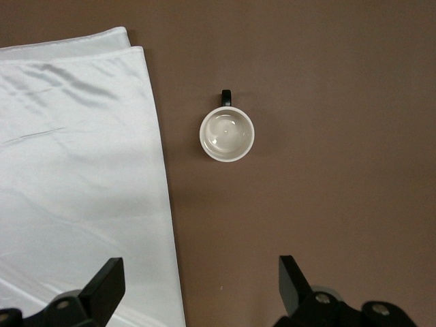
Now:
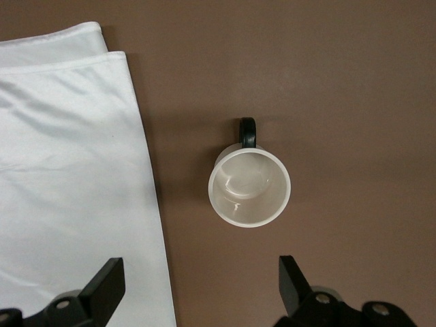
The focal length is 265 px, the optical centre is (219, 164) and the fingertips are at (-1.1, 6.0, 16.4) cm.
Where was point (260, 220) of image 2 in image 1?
[233, 157]
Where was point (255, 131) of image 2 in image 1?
[230, 97]
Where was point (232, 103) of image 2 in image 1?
[217, 82]
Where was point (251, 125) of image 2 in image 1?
[227, 93]
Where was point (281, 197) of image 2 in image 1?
[248, 141]
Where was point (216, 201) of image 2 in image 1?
[205, 145]
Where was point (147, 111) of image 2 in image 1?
[157, 88]
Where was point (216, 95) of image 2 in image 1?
[206, 76]
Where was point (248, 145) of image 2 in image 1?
[225, 106]
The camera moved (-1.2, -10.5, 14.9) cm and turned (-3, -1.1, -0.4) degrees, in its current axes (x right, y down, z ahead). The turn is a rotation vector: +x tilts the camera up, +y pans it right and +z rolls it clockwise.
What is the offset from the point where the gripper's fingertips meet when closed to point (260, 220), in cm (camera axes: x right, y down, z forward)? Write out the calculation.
Same point in image 1: (233, 157)
Lens distortion: small
Corrected for the turn = (233, 157) rotated by (3, 1.1, 0.4) degrees = (238, 143)
Shift in y = 143 - 220 = -77 px
Pixels from centre = 143 - 164 = -21 px
Depth = (focal length * move down - pixels from centre * move ahead) / shift = (265 * (-10.5) - (-21) * 14.9) / (-77) = (-2782.5 - (-312.9)) / (-77) = -2469.6 / (-77) = 32.1 cm
Right of the camera = (x - centre x) * depth / focal length = (260 - 219) * 32.1 / 265 = 5.0 cm
Down from the camera = (y - centre y) * depth / focal length = (220 - 164) * 32.1 / 265 = 6.8 cm
From the fingertips = (right, down, depth) - fingertips = (5.0, 6.8, 32.1) - (-1.1, 6.0, 16.4) = (6.1, 0.8, 15.7) cm
Would closing now pinch that exact spot? no
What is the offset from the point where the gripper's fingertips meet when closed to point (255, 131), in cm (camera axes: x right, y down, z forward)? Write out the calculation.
Same point in image 1: (230, 97)
Lens distortion: small
Corrected for the turn = (230, 97) rotated by (3, 1.1, 0.4) degrees = (236, 82)
Shift in y = 82 - 131 = -49 px
Pixels from centre = 82 - 164 = -82 px
Depth = (focal length * move down - pixels from centre * move ahead) / shift = (265 * (-10.5) - (-82) * 14.9) / (-49) = (-2782.5 - (-1221.8)) / (-49) = -1560.7 / (-49) = 31.9 cm
Right of the camera = (x - centre x) * depth / focal length = (255 - 219) * 31.9 / 265 = 4.3 cm
Down from the camera = (y - centre y) * depth / focal length = (131 - 164) * 31.9 / 265 = -4.0 cm
From the fingertips = (right, down, depth) - fingertips = (4.3, -4.0, 31.9) - (-1.1, 6.0, 16.4) = (5.4, -10.0, 15.5) cm
Would closing now pinch that exact spot? no
